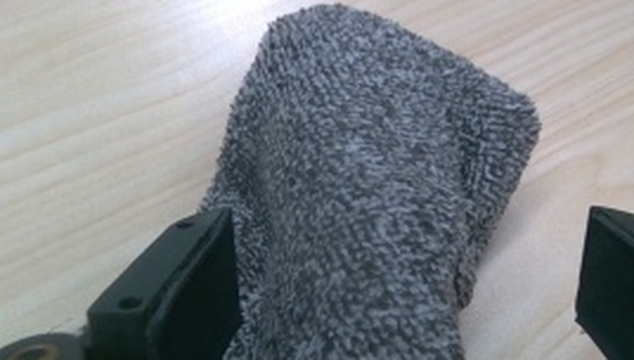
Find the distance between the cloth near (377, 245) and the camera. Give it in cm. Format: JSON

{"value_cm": 9.3}

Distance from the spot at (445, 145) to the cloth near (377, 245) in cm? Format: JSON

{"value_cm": 3.8}

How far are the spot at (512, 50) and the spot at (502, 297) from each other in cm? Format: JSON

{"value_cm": 10.4}

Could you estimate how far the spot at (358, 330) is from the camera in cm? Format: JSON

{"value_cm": 8.5}

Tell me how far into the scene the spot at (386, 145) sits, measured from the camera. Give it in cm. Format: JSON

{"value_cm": 11.0}

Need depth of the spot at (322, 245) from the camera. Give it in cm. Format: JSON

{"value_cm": 9.7}

